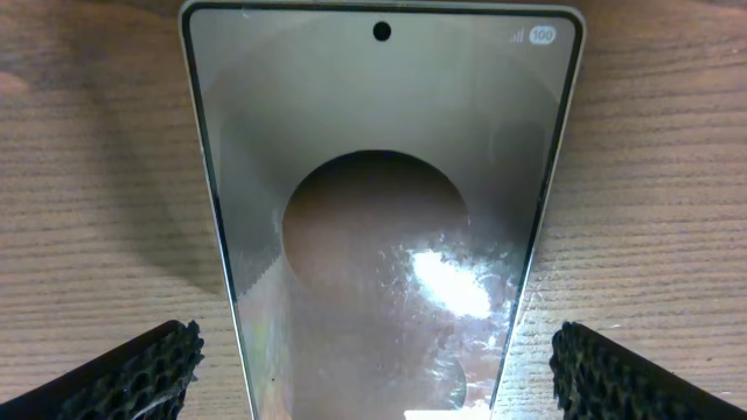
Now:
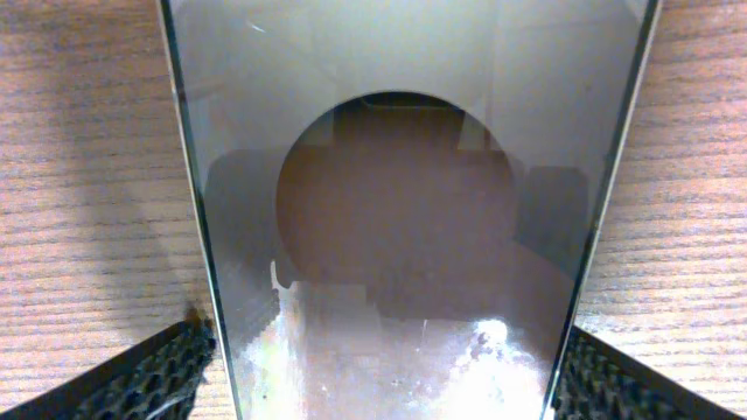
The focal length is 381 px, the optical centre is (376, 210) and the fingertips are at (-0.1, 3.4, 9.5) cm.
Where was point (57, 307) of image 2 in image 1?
[88, 304]
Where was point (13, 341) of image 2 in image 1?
[48, 332]
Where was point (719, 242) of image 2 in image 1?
[627, 253]
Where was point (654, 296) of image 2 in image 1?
[578, 295]
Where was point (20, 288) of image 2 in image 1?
[56, 290]
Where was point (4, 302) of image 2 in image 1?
[41, 301]
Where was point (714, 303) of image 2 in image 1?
[625, 300]
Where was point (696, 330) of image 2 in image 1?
[611, 321]
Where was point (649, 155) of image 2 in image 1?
[571, 189]
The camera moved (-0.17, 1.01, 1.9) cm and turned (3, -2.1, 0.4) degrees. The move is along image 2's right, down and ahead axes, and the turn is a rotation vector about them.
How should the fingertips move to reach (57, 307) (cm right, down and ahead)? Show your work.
Same point in image 1: (88, 304)
Lens distortion: small
Without the rotation = (88, 304) rotated by (-3, 2.1, -0.4) degrees = (106, 325)
Parallax in x = 106 − 57 = 49 px
Pixels from centre = 106 − 376 = -270 px
Depth = (focal length × move right − pixels from centre × move ahead) ÷ parallax = (381 × (-0.17) − (-270) × 1.9) ÷ 49 = (-64.77 − (-513)) ÷ 49 = 448.23 ÷ 49 = 9.1 cm
Right of the camera ≈ -7.8 cm
Down from the camera ≈ 2.4 cm
Offset = (right, down, depth) − fingertips = (-7.8, 2.4, 9.1) − (-0.1, 3.4, 9.5) = (-7.7, -1.0, -0.4) cm
If I closed now, would that point be between the fingertips? no
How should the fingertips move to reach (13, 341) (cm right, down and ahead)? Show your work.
Same point in image 1: (48, 332)
Lens distortion: small
Without the rotation = (48, 332) rotated by (-3, 2.1, -0.4) degrees = (67, 353)
Parallax in x = 67 − 13 = 54 px
Pixels from centre = 67 − 376 = -309 px
Depth = (focal length × move right − pixels from centre × move ahead) ÷ parallax = (381 × (-0.17) − (-309) × 1.9) ÷ 54 = (-64.77 − (-587.1)) ÷ 54 = 522.33 ÷ 54 = 9.7 cm
Right of the camera = (x − centre x) × depth ÷ focal length = (13 − 376) × 9.7 ÷ 381 = -9.2 cm
Down from the camera = (y − centre y) × depth ÷ focal length = (341 − 210) × 9.7 ÷ 381 = 3.3 cm
Offset = (right, down, depth) − fingertips = (-9.2, 3.3, 9.7) − (-0.1, 3.4, 9.5) = (-9.1, -0.1, 0.2) cm
If I closed now, would that point be between the fingertips? no
